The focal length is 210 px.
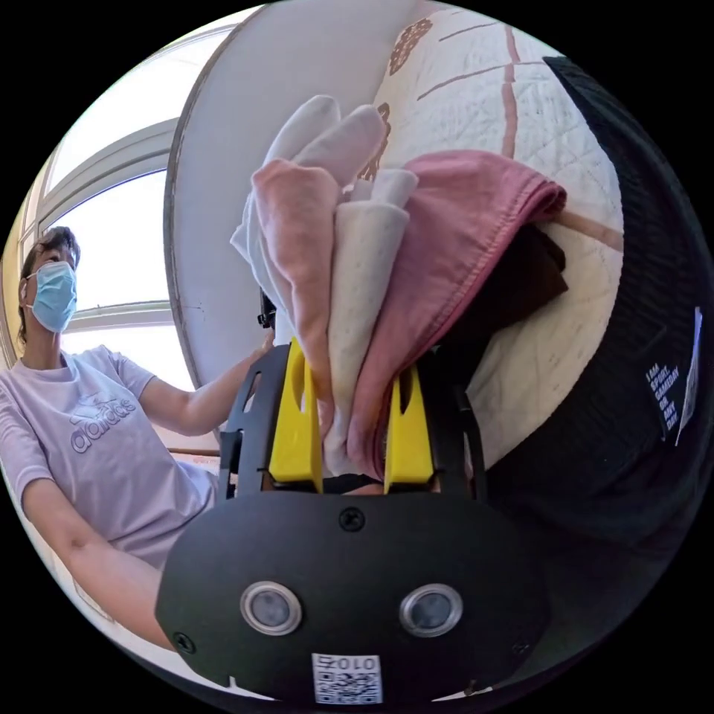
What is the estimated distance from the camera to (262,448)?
6.6 cm

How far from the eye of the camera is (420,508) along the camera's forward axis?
0.047 metres

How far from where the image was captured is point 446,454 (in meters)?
0.066

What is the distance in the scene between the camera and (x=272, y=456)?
0.211ft

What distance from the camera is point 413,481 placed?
6.1cm

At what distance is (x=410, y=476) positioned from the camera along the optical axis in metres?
0.061

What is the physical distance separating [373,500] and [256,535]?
0.108 ft

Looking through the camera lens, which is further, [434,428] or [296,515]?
[434,428]

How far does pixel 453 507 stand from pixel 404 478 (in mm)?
19

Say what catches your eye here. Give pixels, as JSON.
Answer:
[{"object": "black long pants", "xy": [633, 358]}, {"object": "window", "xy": [111, 245]}]

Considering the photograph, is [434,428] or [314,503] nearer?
[314,503]

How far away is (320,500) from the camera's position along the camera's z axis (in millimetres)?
48

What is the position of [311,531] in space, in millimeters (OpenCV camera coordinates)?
(-12, 41, 42)

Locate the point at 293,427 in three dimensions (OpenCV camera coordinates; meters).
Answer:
(-0.024, 0.022, 0.072)

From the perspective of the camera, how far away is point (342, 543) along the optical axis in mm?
40

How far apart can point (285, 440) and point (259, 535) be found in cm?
3.4
